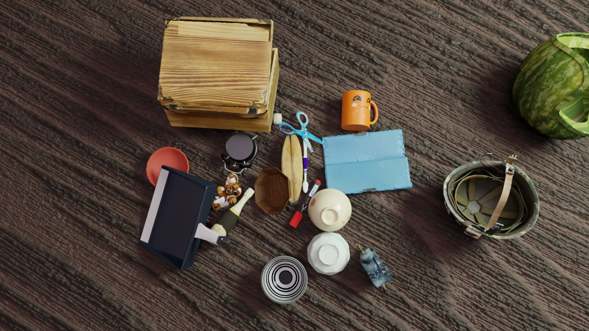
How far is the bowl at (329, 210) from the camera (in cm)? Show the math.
Edge pixels: (307, 210), (351, 210)
True size across the view ≈ 11.6 cm
Size in pixels = 351 - 307 = 44 px
Focal length ≈ 420 px
Distance = focal length * true size / size in pixels = 420 * 11.6 / 44 = 110.7 cm
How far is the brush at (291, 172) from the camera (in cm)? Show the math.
Edge pixels: (292, 134), (292, 203)
True size across the view ≈ 18.9 cm
Size in pixels = 203 - 134 = 69 px
Distance = focal length * true size / size in pixels = 420 * 18.9 / 69 = 115.0 cm
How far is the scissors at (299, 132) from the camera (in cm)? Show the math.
Edge pixels: (299, 111), (320, 144)
True size across the view ≈ 10.9 cm
Size in pixels = sqrt((320 - 299)^2 + (144 - 111)^2) = 39 px
Distance = focal length * true size / size in pixels = 420 * 10.9 / 39 = 117.4 cm
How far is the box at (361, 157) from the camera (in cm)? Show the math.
Edge pixels: (324, 167), (407, 159)
True size across the view ≈ 23.2 cm
Size in pixels = sqrt((407 - 324)^2 + (167 - 159)^2) = 83 px
Distance = focal length * true size / size in pixels = 420 * 23.2 / 83 = 117.4 cm
